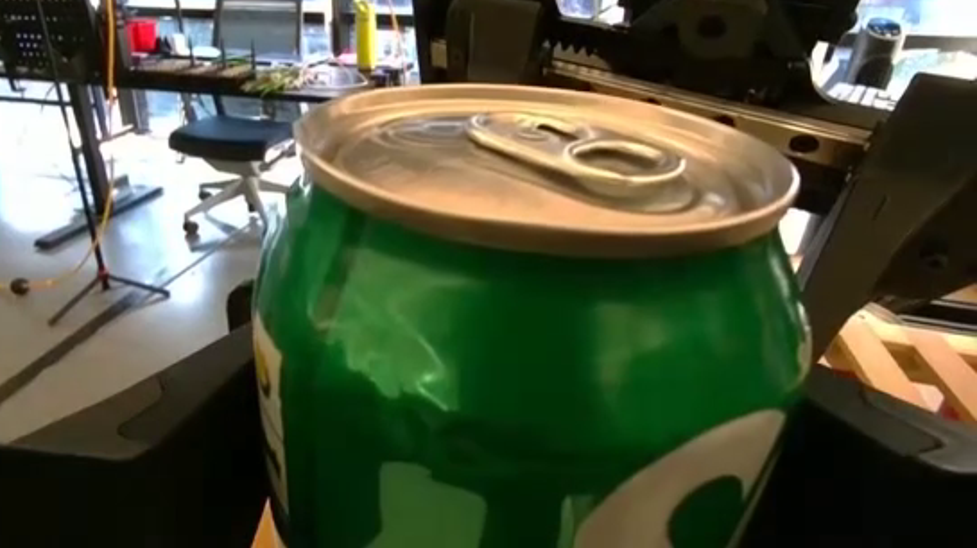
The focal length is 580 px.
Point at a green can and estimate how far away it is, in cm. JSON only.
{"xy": [533, 335], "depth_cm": 5.6}
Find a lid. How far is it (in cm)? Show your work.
Pixel: (513, 167)
Endpoints: (301, 146), (792, 195)
Size in pixels = √((792 - 301)² + (195 - 146)²) = 493 px
True size ≈ 5.6 cm
Depth = focal length × true size / size in pixels = 580 × 5.6 / 493 = 6.6 cm
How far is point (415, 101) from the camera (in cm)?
8.8
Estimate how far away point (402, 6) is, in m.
3.102
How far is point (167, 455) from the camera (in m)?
0.061
